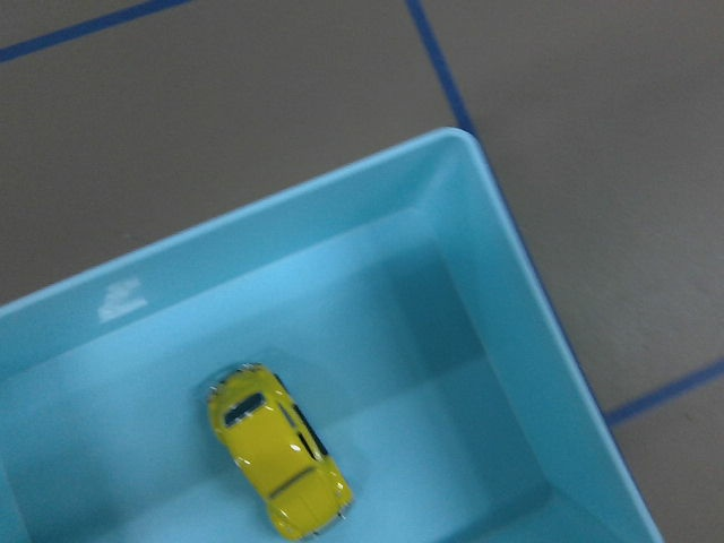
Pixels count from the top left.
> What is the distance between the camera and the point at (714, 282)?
approximately 36.3 cm
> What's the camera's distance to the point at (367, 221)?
approximately 34.6 cm
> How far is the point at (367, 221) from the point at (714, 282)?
approximately 24.7 cm
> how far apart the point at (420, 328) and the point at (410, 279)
approximately 3.3 cm
